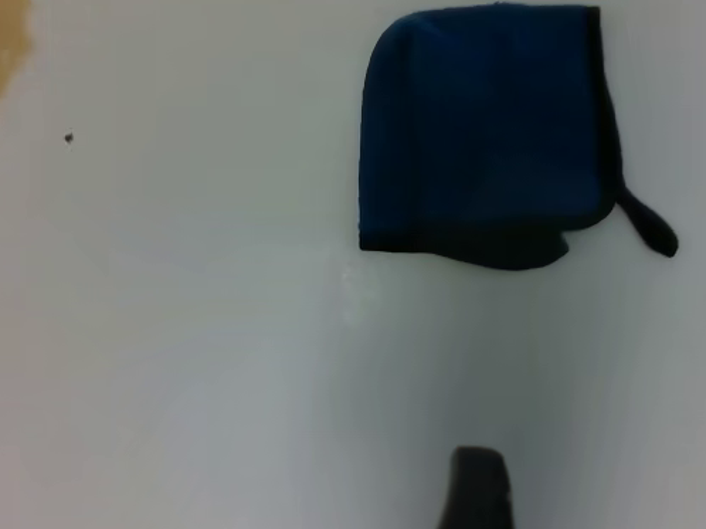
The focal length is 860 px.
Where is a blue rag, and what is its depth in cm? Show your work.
Location: (488, 131)
Edges: (518, 4), (518, 270)
Apparent span = 270 - 4 = 266 px
Physical span ~ 13.4 cm
Depth = focal length * physical span / apparent span = 860 * 13.4 / 266 = 43.3 cm
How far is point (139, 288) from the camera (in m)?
0.410
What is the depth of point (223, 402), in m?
0.407
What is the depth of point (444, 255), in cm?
42.0
